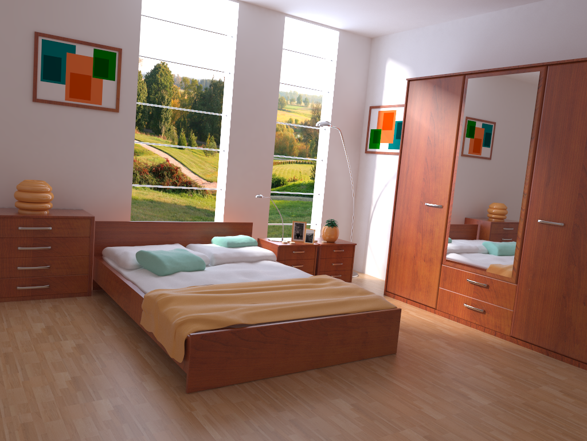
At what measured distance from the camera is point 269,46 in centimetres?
493

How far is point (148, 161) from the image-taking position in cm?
654

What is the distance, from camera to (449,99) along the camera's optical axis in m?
4.18

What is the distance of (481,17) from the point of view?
447 centimetres

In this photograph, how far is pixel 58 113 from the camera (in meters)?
3.99

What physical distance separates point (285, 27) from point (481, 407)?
19.1 ft

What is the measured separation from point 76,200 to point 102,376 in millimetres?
2010

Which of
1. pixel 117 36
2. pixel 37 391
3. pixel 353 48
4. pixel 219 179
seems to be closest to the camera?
pixel 37 391

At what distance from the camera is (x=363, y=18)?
4917mm

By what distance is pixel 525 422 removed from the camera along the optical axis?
2485 mm

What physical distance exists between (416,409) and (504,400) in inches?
21.9

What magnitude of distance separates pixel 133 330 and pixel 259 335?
1.05 m

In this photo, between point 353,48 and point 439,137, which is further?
point 353,48

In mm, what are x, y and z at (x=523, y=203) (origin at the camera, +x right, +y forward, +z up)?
(1643, 3638, 121)

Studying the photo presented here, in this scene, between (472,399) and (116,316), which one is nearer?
(472,399)

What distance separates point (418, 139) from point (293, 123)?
3070mm

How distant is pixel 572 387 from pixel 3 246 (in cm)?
378

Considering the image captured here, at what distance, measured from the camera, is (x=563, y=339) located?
3393 mm

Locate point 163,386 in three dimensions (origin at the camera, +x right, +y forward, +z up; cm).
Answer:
(-64, 252, -82)

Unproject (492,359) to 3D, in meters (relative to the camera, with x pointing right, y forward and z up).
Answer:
(1.30, 3.32, -0.90)

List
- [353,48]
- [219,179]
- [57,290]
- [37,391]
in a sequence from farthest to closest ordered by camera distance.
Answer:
1. [353,48]
2. [219,179]
3. [57,290]
4. [37,391]

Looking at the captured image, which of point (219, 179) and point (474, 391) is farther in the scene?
point (219, 179)

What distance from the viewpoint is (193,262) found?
3688mm
